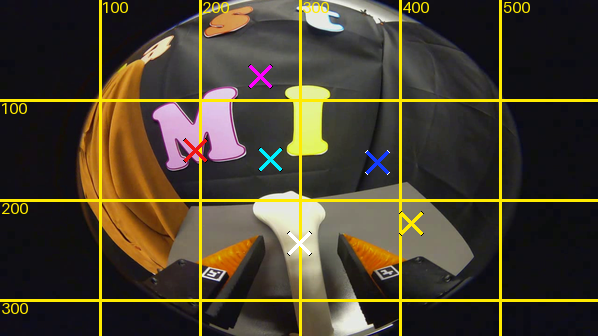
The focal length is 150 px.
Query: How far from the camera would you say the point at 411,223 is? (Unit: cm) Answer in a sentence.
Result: That's 21.0 cm.
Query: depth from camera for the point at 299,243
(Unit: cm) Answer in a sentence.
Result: The camera is 16.5 cm from the point at 299,243.
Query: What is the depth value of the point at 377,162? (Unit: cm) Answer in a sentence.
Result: I'd say 78.9 cm.
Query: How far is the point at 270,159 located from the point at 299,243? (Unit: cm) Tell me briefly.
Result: Just about 49.5 cm.
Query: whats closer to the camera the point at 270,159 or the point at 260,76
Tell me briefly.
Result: Closer: the point at 260,76
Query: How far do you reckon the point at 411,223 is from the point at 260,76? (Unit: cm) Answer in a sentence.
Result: It comes to 64.5 cm.
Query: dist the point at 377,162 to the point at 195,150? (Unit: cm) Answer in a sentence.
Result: It's about 89.0 cm.
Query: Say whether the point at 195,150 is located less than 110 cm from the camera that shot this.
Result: Yes
